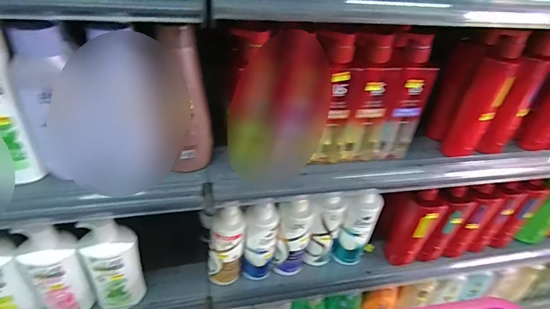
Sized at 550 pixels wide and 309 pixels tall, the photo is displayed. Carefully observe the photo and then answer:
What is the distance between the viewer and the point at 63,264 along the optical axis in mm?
611

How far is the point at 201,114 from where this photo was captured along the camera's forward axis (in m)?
0.531

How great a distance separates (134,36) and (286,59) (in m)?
0.195

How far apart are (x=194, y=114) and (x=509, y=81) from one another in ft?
1.625

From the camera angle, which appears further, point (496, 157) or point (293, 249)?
point (293, 249)

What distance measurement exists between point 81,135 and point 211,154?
18.1 centimetres

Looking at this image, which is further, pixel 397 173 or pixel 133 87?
pixel 397 173

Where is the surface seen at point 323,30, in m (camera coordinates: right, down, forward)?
(0.065, -0.166, 0.490)

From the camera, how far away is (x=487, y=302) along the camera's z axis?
0.705 m

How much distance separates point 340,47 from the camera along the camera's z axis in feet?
1.670

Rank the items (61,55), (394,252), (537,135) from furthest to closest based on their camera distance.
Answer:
(394,252)
(537,135)
(61,55)

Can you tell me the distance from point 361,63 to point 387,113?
3.65 inches

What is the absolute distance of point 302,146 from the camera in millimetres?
573

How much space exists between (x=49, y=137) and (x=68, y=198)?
0.097 m

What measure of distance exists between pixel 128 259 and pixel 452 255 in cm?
74.7

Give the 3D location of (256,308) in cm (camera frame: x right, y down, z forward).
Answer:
(-4.5, 38.6, 91.5)

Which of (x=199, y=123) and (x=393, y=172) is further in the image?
(x=393, y=172)

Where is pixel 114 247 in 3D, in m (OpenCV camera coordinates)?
(-0.274, 0.159, 0.622)

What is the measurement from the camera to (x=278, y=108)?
53.0cm

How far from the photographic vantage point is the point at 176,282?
784 millimetres

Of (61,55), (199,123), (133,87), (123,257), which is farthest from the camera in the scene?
(123,257)

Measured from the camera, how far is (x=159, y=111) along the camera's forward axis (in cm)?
52.2

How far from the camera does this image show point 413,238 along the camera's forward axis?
0.824 meters
